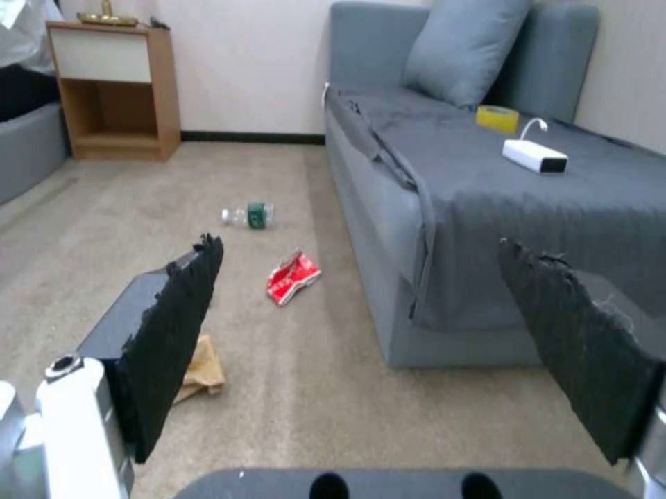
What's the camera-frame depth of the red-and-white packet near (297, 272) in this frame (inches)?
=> 36.9 inches.
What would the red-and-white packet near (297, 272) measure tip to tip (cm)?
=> 15.7 centimetres.
